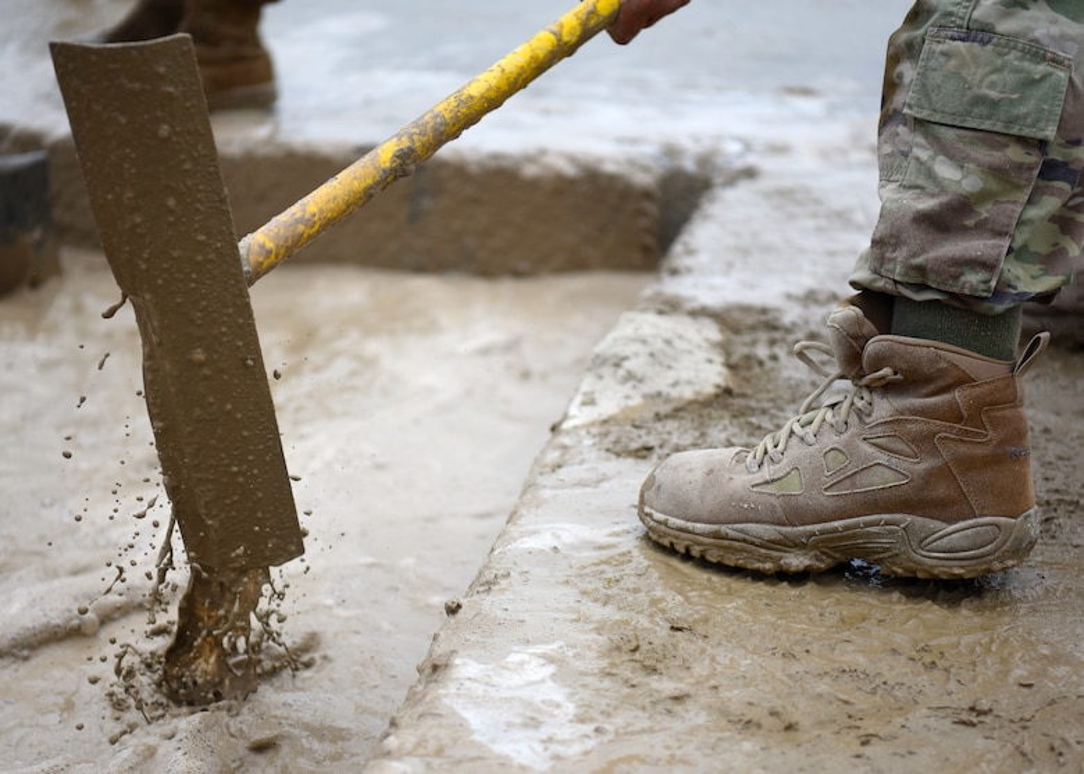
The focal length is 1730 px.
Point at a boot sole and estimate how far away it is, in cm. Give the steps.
Pixel: (856, 542)
Edges: (648, 534), (1031, 545)
Size in the image = √((1031 - 648)² + (545 - 534)²) = 383 px
Actual size ≈ 29.5 cm
Depth = focal length × actual size / size in the image = 1730 × 29.5 / 383 = 133.3 cm
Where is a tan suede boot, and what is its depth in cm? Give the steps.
Pixel: (870, 467)
Edges: (642, 520), (1026, 431)
Size in the image = √((1026 - 642)² + (520 - 431)²) = 394 px
Actual size ≈ 30.2 cm
Depth = focal length × actual size / size in the image = 1730 × 30.2 / 394 = 132.6 cm
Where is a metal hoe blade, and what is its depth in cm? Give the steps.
Pixel: (181, 293)
Edges: (118, 47), (252, 564)
Size in the image = √((252 - 118)² + (564 - 47)²) = 534 px
Actual size ≈ 38.2 cm
Depth = focal length × actual size / size in the image = 1730 × 38.2 / 534 = 123.8 cm
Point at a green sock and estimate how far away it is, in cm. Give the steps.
Pixel: (959, 327)
Edges: (892, 314), (1019, 338)
Size in the image = √((1019 - 892)² + (338 - 314)²) = 129 px
Actual size ≈ 9.6 cm
Depth = focal length × actual size / size in the image = 1730 × 9.6 / 129 = 128.7 cm
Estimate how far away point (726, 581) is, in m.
1.36
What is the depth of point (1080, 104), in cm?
122.5
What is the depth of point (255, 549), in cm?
131.0
